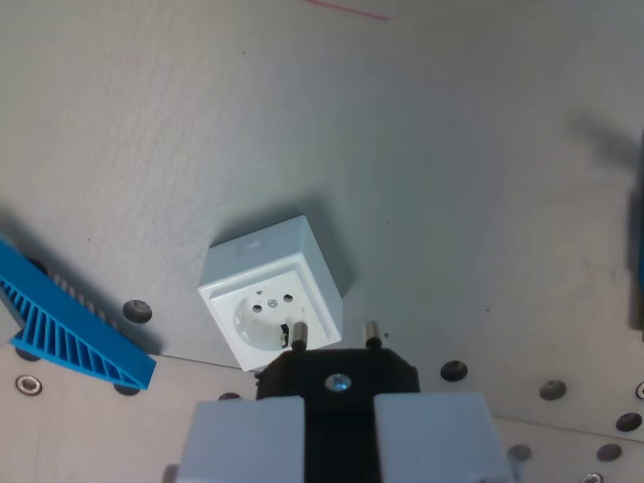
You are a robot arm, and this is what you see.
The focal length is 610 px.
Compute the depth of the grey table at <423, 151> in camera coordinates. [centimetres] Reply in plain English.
Estimated at 33.5cm.
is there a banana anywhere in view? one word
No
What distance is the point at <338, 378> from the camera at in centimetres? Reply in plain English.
About 11.7cm from the camera.
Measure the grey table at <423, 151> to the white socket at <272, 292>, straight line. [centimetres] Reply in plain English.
It comes to 11.2cm.
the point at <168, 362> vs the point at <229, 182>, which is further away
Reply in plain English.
I'd go with the point at <168, 362>.
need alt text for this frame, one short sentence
A robot gripper with two metal prongs hovers by a white power socket on a grey work surface.
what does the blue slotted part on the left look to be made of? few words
Blue plastic
